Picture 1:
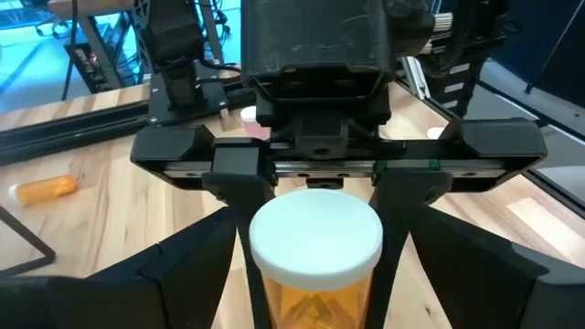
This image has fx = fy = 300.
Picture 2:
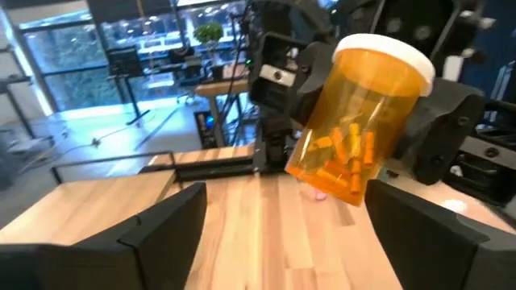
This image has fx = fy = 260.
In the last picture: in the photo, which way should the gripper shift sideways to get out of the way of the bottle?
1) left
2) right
1
